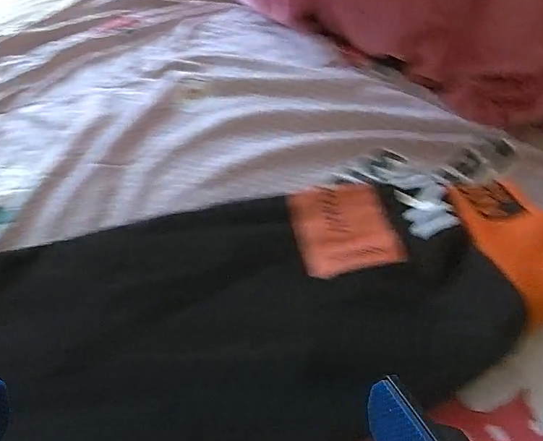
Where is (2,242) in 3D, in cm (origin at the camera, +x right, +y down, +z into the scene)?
(-14.4, 1.0, 20.8)

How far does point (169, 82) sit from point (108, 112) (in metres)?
0.051

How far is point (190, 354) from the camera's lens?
0.508 feet

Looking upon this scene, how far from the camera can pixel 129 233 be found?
0.657ft

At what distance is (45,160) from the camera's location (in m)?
0.256

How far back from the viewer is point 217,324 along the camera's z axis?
0.541 feet

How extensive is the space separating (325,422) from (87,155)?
0.205 meters

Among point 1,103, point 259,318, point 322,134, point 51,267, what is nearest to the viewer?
point 259,318

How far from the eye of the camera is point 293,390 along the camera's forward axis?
145 mm

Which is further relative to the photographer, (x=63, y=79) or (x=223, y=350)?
(x=63, y=79)

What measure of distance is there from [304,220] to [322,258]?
0.080 ft

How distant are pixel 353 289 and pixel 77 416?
117 mm

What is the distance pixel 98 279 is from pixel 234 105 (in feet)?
0.498

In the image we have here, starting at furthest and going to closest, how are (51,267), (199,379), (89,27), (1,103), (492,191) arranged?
(89,27), (1,103), (492,191), (51,267), (199,379)

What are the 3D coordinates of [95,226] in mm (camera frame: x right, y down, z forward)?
(-89, 2, 213)

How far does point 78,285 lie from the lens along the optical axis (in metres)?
0.180

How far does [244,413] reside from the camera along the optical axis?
0.138 metres

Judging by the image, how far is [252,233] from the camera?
0.200m

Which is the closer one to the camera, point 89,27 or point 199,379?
point 199,379

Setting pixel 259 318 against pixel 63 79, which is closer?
pixel 259 318

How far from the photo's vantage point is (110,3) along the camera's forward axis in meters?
0.473

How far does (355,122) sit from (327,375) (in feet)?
0.536

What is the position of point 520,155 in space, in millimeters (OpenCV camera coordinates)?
(153, -41, 237)
